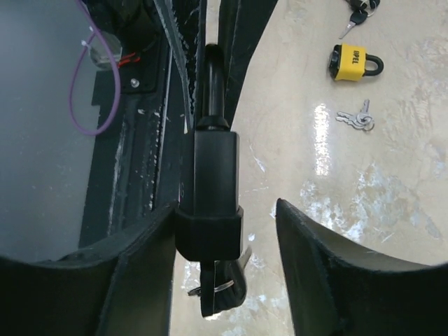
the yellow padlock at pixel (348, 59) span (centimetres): 7.3
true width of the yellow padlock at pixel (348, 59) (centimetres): 4.6
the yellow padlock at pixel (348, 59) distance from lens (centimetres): 37.0
